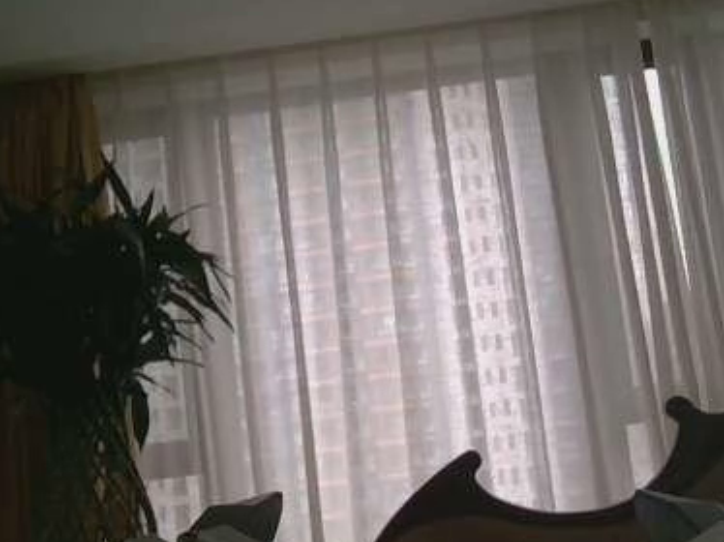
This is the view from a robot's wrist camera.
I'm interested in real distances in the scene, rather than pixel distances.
What is the direct line distance between the point at (326, 2) and the point at (419, 45)? -> The distance is about 47 cm.
Quick one: depth of the point at (326, 2)? -> Approximately 240 cm.
From the camera, how far is the point at (419, 45)? -> I'd say 276 cm.
Please report the distance between the lens and the point at (306, 250). -> About 268 cm from the camera.
